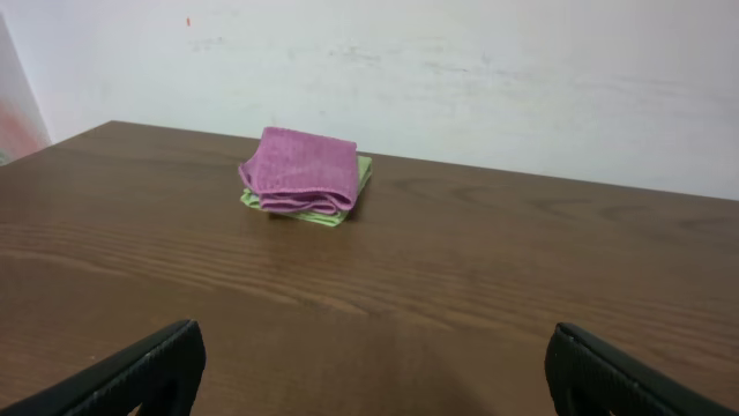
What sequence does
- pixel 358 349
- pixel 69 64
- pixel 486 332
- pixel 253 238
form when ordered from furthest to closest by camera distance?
pixel 69 64
pixel 253 238
pixel 486 332
pixel 358 349

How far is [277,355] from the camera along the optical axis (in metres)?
0.284

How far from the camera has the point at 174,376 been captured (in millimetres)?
83

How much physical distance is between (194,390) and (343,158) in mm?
383

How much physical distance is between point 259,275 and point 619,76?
1.859 ft

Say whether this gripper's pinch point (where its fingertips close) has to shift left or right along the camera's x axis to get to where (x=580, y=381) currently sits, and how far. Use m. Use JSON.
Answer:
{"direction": "right", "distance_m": 0.046}

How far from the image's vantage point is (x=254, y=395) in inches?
10.03

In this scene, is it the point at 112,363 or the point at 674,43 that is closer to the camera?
the point at 112,363

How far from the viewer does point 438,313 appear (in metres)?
0.332

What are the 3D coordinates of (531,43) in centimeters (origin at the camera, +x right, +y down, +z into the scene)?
(23.1, -24.1, 54.3)

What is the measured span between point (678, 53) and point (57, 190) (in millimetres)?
845

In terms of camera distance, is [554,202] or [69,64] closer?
[554,202]

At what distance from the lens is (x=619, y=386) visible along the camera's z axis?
6.8cm

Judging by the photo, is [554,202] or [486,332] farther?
[554,202]

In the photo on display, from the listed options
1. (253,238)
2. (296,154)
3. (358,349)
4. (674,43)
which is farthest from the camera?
(674,43)

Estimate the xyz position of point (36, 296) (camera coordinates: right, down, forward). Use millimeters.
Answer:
(-285, 74, 314)

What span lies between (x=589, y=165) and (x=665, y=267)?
0.788ft

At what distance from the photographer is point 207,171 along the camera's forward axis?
53.6 centimetres

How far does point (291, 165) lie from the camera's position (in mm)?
431

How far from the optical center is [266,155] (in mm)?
438

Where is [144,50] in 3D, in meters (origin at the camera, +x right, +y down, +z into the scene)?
(-0.390, -0.271, 0.634)

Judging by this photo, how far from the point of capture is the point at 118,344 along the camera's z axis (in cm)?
28.0

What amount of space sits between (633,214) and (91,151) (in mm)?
797

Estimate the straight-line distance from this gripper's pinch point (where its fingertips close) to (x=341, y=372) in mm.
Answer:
201

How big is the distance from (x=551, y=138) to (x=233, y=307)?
1.742 ft

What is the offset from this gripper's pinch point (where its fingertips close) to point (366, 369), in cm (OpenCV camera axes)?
(-0.4, 8.6, 18.4)

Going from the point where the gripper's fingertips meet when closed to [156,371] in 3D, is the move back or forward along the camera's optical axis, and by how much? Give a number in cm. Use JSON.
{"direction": "back", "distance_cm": 1.9}
